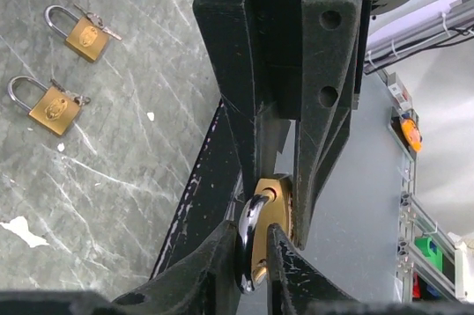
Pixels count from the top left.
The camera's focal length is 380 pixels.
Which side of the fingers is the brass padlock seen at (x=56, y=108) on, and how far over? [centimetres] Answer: 18.7 left
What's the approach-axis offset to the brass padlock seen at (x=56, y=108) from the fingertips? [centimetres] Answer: 18.7
